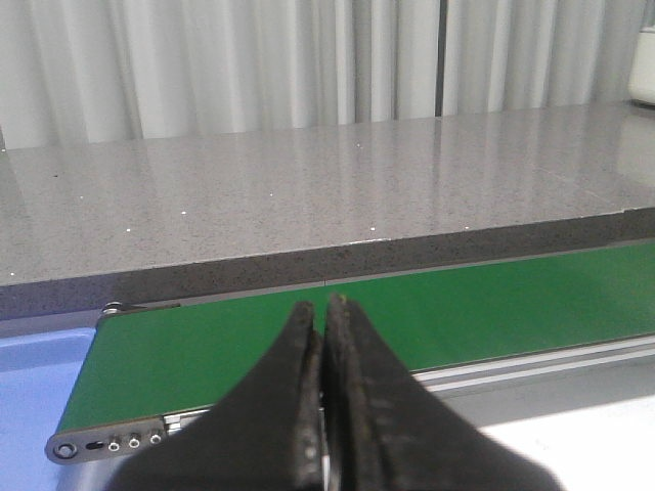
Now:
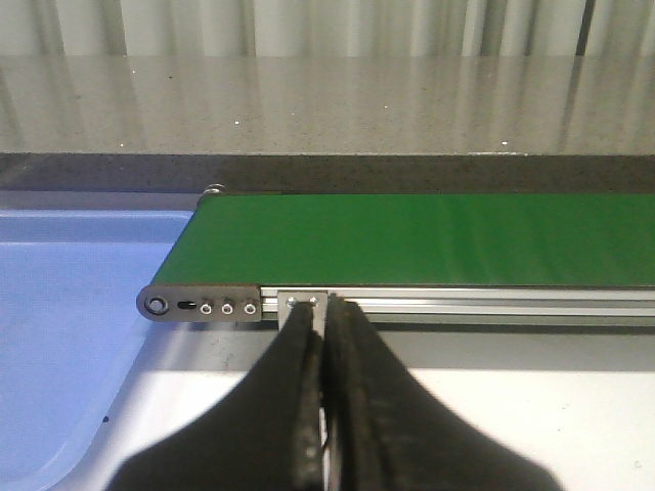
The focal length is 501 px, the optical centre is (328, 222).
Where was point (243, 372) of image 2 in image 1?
out of view
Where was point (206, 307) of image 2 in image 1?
[113, 445]
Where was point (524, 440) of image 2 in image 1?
out of view
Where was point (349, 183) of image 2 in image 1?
[242, 282]
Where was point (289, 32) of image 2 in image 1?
[174, 114]
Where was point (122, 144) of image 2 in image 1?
[13, 273]
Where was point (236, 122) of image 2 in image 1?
[128, 229]
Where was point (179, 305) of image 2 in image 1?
[87, 446]
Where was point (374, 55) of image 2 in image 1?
[259, 129]
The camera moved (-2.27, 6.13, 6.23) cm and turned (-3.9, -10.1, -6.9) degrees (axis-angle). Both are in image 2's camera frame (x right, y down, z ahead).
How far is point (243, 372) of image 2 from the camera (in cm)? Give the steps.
In image 1: out of view, so can't triangulate
Estimated depth ≈ 36.0 cm
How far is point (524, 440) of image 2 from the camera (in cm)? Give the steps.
In image 1: out of view, so can't triangulate
Estimated depth ≈ 30.7 cm
